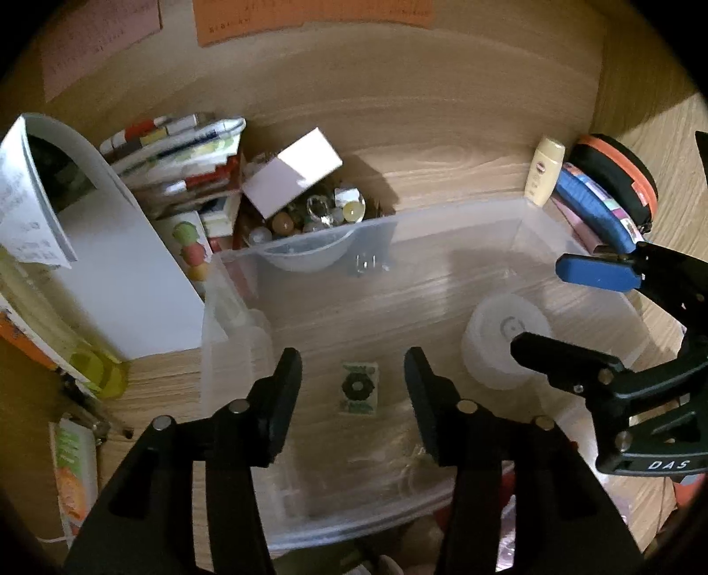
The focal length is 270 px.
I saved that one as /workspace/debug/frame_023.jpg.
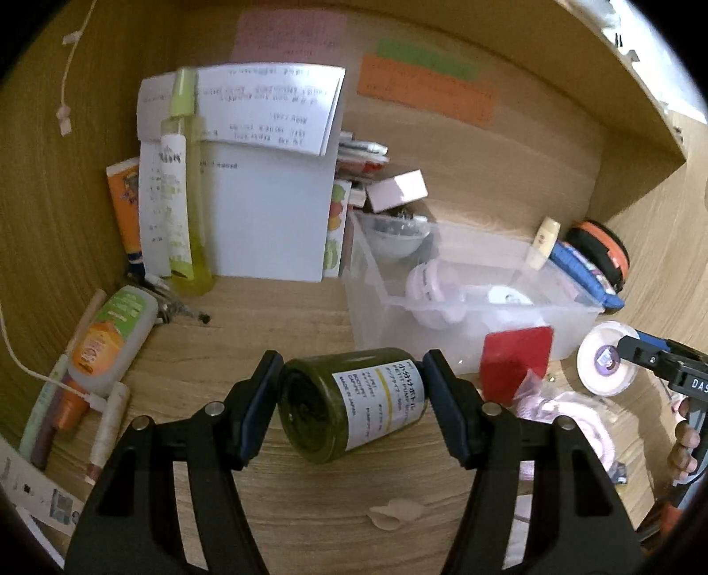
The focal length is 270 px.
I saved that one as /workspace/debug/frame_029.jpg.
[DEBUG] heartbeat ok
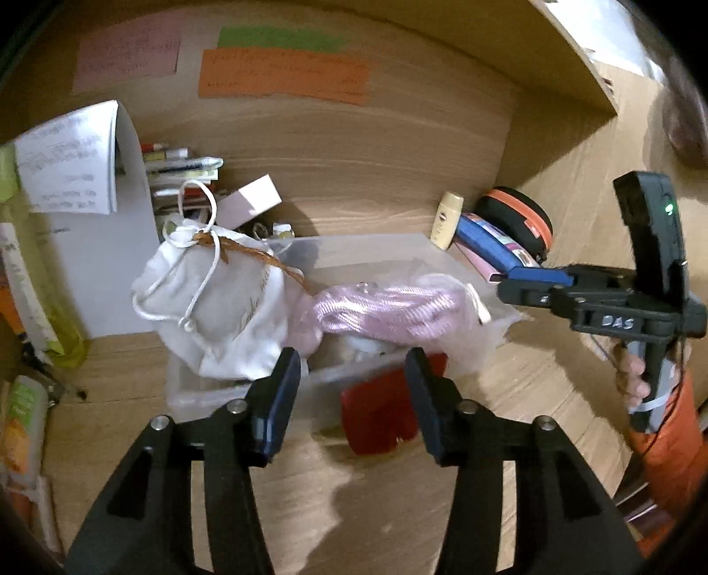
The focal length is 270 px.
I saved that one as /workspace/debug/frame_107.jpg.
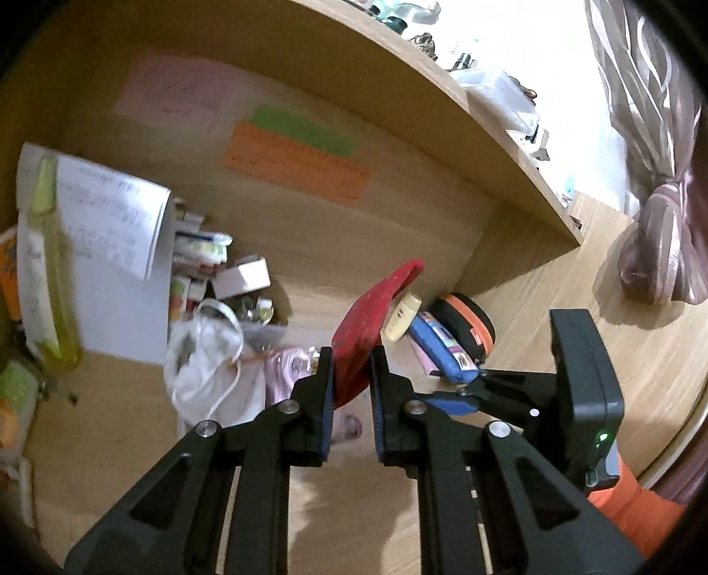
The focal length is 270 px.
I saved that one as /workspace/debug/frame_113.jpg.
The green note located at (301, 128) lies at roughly 30.8 cm from the camera.
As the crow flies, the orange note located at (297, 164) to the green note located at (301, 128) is 5.0 cm.
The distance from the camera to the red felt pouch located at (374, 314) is 10.8 cm.
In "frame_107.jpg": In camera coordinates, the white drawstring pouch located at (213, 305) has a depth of 12.4 cm.
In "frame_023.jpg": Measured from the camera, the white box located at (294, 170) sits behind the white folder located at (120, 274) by 5.0 cm.
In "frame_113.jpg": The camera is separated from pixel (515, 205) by 44.2 cm.
